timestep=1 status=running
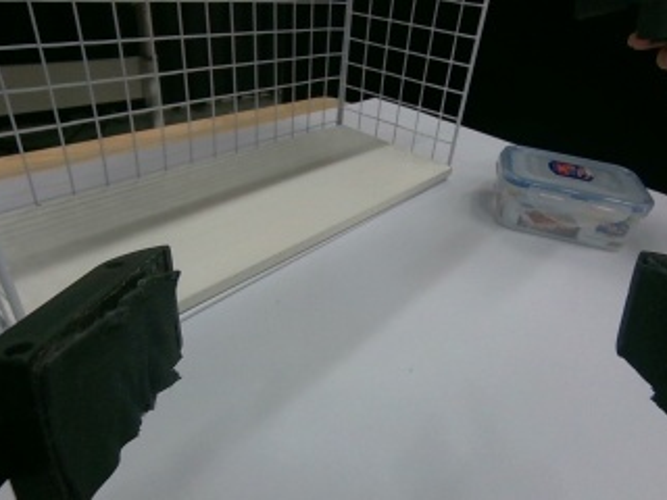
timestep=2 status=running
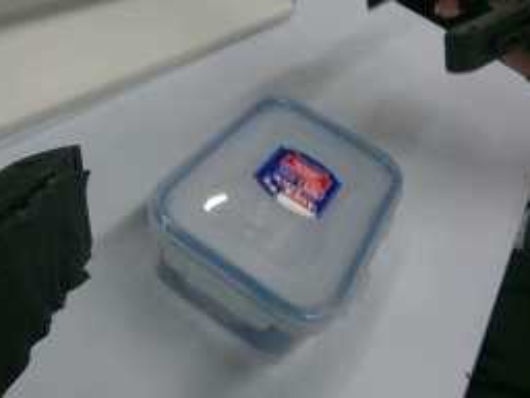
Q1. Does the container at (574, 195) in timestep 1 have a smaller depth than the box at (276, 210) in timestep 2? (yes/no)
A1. no

